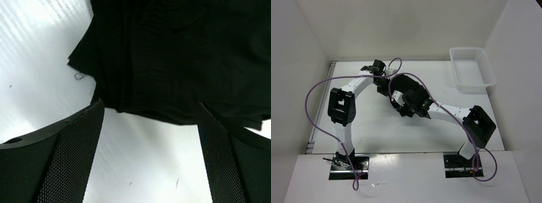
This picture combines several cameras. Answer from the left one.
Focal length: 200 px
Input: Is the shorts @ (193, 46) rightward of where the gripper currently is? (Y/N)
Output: Y
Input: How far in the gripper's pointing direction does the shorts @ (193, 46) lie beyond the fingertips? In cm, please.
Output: 7.1 cm
